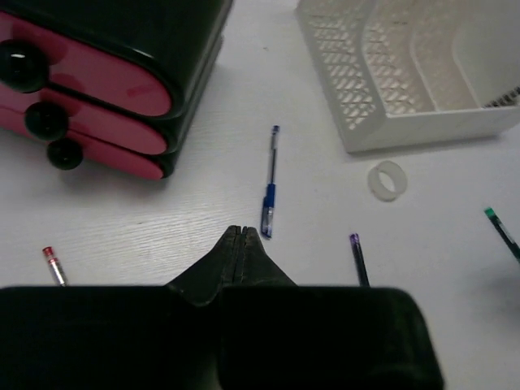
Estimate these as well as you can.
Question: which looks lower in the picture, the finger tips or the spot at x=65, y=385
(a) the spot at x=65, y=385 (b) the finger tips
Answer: a

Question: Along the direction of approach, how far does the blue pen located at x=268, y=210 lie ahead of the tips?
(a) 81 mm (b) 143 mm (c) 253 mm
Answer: b

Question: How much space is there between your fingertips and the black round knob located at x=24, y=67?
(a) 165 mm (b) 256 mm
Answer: a

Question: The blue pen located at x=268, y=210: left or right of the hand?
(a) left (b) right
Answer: b

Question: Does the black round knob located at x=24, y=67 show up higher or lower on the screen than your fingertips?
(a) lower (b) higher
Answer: b

